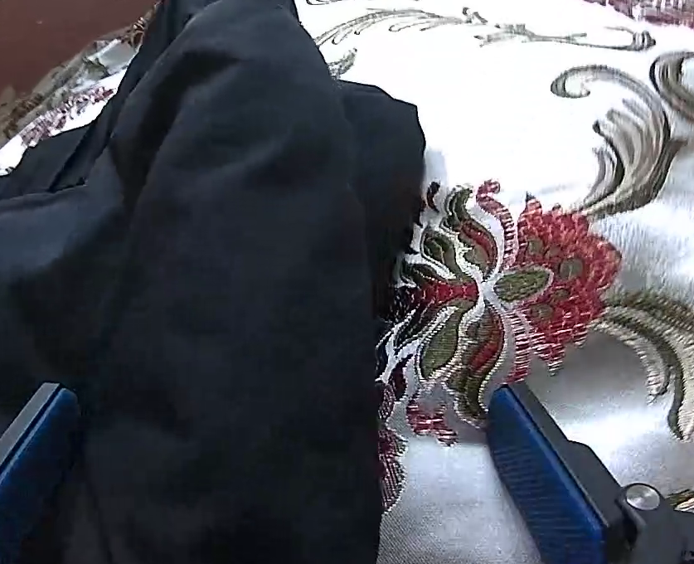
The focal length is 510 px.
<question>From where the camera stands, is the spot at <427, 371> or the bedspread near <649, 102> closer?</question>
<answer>Pretty sure it's the spot at <427, 371>.</answer>
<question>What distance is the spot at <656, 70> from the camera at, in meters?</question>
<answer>Somewhere near 0.149 meters.</answer>
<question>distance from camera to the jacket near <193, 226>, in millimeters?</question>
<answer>That's 104 millimeters.</answer>
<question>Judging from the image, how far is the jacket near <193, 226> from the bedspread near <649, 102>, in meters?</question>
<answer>I get 0.146 meters.</answer>
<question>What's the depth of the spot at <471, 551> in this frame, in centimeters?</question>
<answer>Roughly 9.1 centimeters.</answer>
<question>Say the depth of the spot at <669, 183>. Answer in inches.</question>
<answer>It's roughly 4.9 inches from the lens.</answer>
